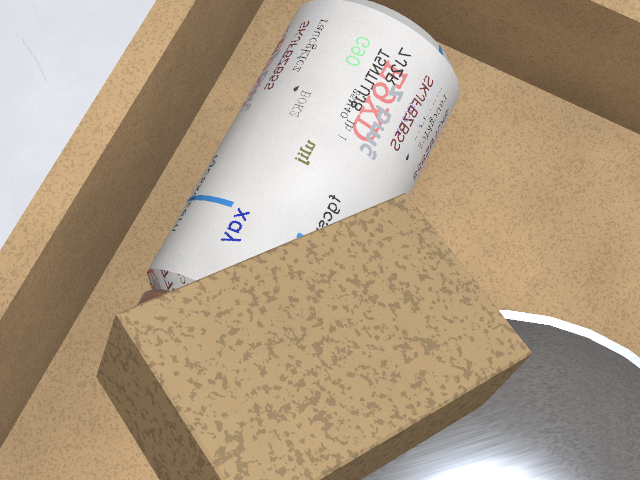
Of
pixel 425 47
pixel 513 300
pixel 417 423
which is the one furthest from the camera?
pixel 513 300

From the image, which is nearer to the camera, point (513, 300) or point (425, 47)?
point (425, 47)

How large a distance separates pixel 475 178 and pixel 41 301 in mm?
176

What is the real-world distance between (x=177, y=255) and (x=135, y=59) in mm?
68

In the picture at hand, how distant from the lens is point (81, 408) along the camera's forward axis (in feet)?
1.272

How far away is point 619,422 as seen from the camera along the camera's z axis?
1.214 ft

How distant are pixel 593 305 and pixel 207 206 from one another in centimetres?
15.8

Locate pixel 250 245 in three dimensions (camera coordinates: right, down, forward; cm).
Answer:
(-2.2, 0.2, 33.6)

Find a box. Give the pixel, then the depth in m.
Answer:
(310, 355), 0.284 m

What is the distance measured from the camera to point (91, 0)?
441mm

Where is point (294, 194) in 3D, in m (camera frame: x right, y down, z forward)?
(-0.008, -0.015, 0.342)

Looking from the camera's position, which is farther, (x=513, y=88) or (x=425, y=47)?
(x=513, y=88)

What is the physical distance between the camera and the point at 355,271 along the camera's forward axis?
305 mm

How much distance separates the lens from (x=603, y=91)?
0.410m

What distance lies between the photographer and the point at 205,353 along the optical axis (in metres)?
0.274

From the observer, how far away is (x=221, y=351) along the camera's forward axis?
276 millimetres

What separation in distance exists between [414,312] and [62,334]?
15.1 centimetres

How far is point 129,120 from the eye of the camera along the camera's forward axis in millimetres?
351
